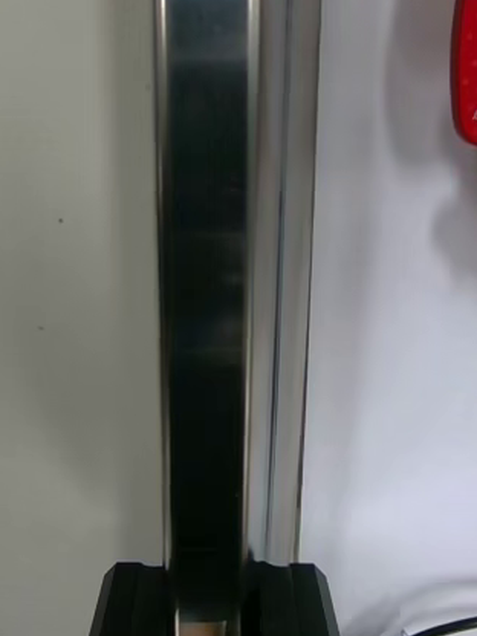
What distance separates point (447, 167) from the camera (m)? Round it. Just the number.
0.09
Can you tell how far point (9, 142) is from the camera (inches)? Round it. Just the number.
4
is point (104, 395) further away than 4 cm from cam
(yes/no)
yes
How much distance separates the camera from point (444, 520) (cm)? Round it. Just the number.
12
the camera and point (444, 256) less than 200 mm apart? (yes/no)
yes
